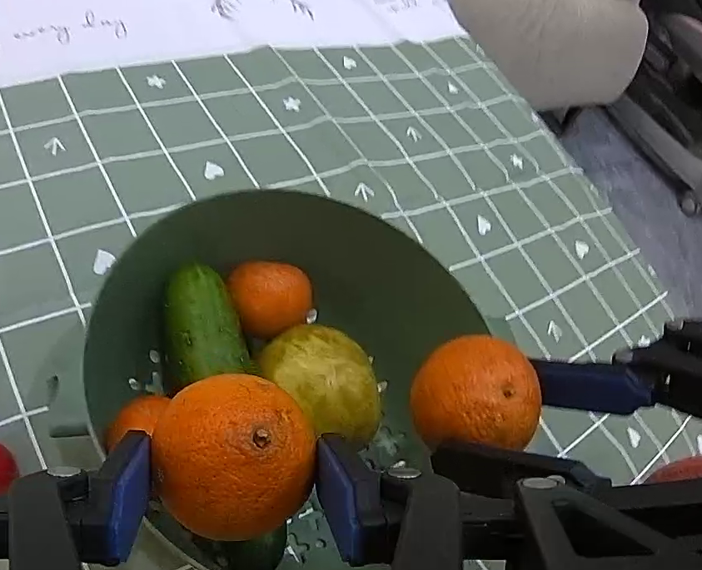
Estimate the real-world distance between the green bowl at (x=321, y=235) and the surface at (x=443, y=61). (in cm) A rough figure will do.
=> About 37 centimeters, straight-line.
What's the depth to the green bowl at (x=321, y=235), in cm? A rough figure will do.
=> Roughly 33 centimeters from the viewpoint.
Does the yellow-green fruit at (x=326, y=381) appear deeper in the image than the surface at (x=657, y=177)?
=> no
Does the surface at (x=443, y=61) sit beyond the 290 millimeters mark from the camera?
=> yes
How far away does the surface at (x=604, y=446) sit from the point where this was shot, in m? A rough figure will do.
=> The depth is 0.40 meters.
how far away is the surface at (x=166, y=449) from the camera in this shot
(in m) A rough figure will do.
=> 0.14 meters, roughly.
